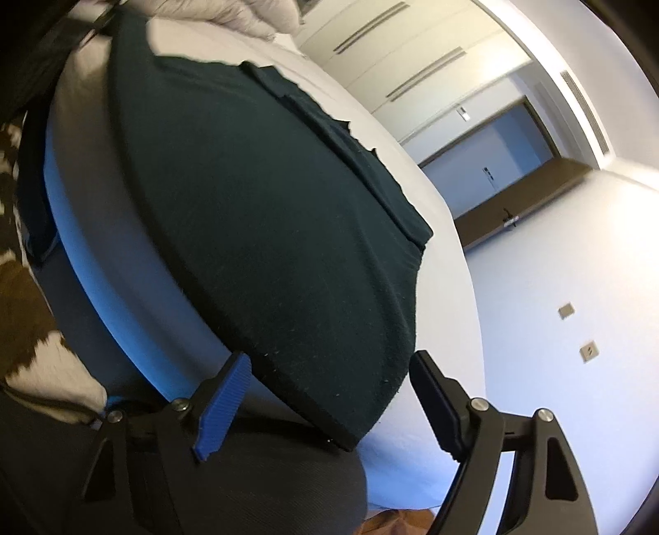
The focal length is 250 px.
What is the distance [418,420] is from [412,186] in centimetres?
68.9

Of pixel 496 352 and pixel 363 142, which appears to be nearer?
pixel 363 142

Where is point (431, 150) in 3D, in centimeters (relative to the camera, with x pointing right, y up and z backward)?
(111.1, 143.0, -229.3)

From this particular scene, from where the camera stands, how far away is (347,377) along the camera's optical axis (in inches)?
6.00

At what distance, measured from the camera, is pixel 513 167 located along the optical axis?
2.29 m

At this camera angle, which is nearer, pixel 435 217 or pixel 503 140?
pixel 435 217

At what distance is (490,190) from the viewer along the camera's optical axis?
2.56m

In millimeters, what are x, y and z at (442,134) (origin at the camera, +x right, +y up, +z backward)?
(1208, 1578, -2148)

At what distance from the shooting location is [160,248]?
11.0 cm

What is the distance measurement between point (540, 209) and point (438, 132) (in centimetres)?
131.4

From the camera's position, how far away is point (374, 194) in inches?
13.68

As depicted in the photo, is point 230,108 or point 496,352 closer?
point 230,108

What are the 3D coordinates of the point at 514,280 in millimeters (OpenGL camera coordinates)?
(1373, 18, -1508)

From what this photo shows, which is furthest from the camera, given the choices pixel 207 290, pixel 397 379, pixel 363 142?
pixel 363 142

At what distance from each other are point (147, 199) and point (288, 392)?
0.13 metres

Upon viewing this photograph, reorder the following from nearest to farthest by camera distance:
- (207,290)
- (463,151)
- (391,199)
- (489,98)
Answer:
1. (207,290)
2. (391,199)
3. (489,98)
4. (463,151)

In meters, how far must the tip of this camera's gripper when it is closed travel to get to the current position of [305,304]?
0.04

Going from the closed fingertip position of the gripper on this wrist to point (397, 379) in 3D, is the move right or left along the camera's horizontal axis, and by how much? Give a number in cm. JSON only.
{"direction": "right", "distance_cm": 5.2}

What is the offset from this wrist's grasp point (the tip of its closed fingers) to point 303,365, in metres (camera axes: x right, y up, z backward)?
(-0.015, -0.009, -0.006)

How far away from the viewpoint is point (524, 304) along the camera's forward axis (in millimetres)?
1304

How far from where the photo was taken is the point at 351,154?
36.5cm

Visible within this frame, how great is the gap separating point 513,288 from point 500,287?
11.5 centimetres

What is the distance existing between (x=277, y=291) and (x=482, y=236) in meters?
2.47

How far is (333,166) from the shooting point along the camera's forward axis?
308 mm

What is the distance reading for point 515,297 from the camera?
1.41 metres

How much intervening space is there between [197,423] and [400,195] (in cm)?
46.1

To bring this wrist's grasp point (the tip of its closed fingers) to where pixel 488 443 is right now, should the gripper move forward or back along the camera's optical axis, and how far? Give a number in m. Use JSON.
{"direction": "back", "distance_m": 0.078}
